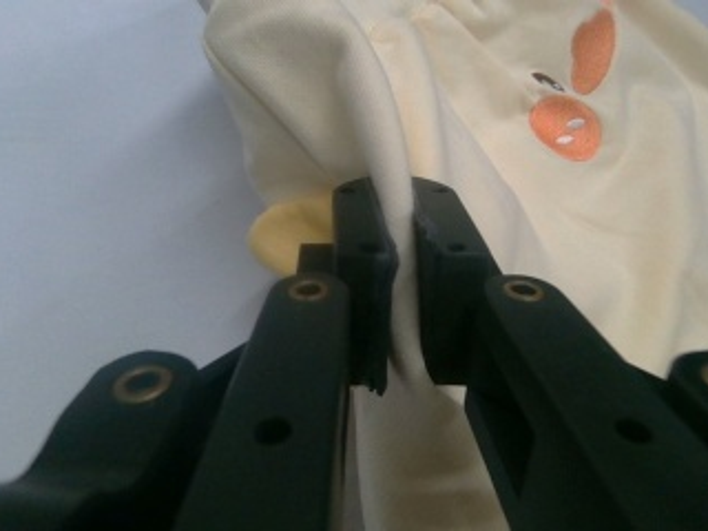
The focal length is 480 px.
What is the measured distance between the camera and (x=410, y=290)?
0.098m

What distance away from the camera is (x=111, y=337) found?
12.9cm

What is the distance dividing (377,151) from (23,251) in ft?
0.335

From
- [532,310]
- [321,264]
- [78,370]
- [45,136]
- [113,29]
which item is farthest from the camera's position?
[113,29]

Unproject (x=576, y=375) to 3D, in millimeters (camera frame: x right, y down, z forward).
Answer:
(28, 14, 61)

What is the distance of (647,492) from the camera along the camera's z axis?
0.150ft

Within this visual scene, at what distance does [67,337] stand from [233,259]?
0.049 meters

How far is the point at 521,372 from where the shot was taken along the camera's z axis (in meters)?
0.066

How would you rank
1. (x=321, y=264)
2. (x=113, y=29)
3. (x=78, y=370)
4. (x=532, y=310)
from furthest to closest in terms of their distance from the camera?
(x=113, y=29), (x=78, y=370), (x=321, y=264), (x=532, y=310)

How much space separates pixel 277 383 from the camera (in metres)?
0.060

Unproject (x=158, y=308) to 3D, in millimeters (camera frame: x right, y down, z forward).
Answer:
(-55, 12, 135)

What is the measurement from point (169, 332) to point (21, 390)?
37 mm

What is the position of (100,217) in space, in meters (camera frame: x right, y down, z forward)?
(-0.075, -0.014, 0.141)

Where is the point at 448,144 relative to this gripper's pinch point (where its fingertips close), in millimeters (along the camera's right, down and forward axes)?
(25, -34, 46)

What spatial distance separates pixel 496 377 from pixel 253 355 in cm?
4.0

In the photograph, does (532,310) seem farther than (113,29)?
No

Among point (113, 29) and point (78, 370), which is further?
point (113, 29)

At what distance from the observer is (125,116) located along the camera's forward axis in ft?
0.514

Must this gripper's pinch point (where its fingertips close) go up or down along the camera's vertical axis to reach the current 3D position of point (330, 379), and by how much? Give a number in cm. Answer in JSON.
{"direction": "down", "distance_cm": 1.9}

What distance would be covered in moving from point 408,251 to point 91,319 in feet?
0.292

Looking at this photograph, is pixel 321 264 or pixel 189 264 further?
pixel 189 264

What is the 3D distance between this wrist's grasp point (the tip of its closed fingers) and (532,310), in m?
0.042

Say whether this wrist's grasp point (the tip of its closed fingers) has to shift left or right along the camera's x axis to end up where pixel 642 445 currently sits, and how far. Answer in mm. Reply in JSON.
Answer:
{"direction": "right", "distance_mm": 26}

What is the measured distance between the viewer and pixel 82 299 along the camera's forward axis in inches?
5.17

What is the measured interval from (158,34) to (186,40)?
0.010 m

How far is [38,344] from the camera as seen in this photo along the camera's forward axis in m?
0.124

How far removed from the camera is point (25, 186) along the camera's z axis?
0.139m
